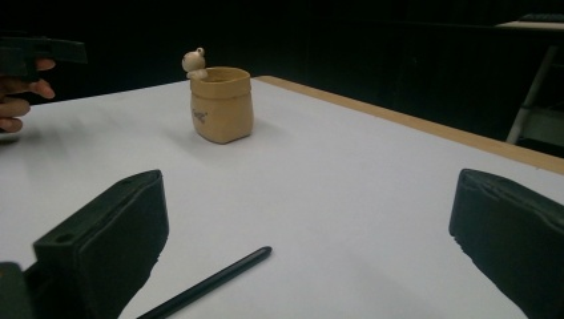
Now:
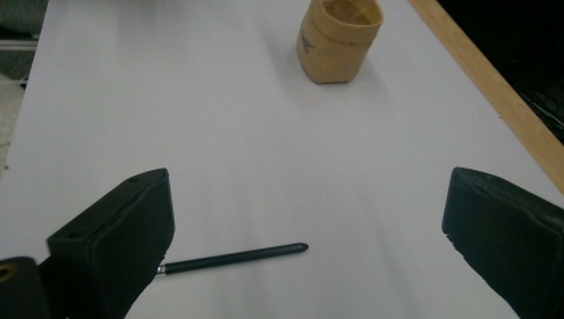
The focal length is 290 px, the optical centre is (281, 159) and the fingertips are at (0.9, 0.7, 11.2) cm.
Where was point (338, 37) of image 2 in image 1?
[221, 95]
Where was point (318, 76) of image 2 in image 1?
[221, 136]
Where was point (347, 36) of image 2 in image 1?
[228, 91]
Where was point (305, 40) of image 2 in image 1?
[197, 114]
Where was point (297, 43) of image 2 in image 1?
[193, 124]
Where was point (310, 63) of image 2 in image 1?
[210, 129]
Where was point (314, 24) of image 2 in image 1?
[198, 96]
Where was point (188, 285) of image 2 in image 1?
out of view
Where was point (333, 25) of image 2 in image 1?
[212, 88]
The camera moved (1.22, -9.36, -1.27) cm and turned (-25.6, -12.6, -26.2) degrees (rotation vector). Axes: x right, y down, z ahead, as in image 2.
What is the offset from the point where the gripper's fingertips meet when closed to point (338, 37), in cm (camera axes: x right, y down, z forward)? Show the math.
Same point in image 1: (221, 95)
Lens distortion: small
Without the rotation = (221, 95) rotated by (25.6, 12.6, 26.2) degrees = (355, -73)
Disparity in y = -73 − 37 = -110 px
Pixels from centre = -73 − 159 = -232 px
Depth = (focal length × move down − pixels from centre × move ahead) / disparity = (290 × (-9.36) − (-232) × (-1.27)) / (-110) = (-2714.4 − 294.64) / (-110) = -3009.04 / (-110) = 27.4 cm
Right of the camera = (x − centre x) × depth / focal length = (338 − 281) × 27.4 / 290 = 5.4 cm
Down from the camera = (y − centre y) × depth / focal length = (37 − 159) × 27.4 / 290 = -11.5 cm
Offset = (right, down, depth) − fingertips = (5.4, -11.5, 27.4) − (0.9, 0.7, 11.2) = (4.5, -12.2, 16.2) cm
Between the fingers? no
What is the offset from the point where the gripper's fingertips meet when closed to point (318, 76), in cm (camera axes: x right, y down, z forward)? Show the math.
Same point in image 1: (221, 136)
Lens distortion: small
Without the rotation = (221, 136) rotated by (25.6, 12.6, 26.2) degrees = (331, -17)
Disparity in y = -17 − 76 = -93 px
Pixels from centre = -17 − 159 = -176 px
Depth = (focal length × move down − pixels from centre × move ahead) / disparity = (290 × (-9.36) − (-176) × (-1.27)) / (-93) = (-2714.4 − 223.52) / (-93) = -2937.92 / (-93) = 31.6 cm
Right of the camera = (x − centre x) × depth / focal length = (318 − 281) × 31.6 / 290 = 4.0 cm
Down from the camera = (y − centre y) × depth / focal length = (76 − 159) × 31.6 / 290 = -9.0 cm
Offset = (right, down, depth) − fingertips = (4.0, -9.0, 31.6) − (0.9, 0.7, 11.2) = (3.1, -9.7, 20.4) cm
Between the fingers? no
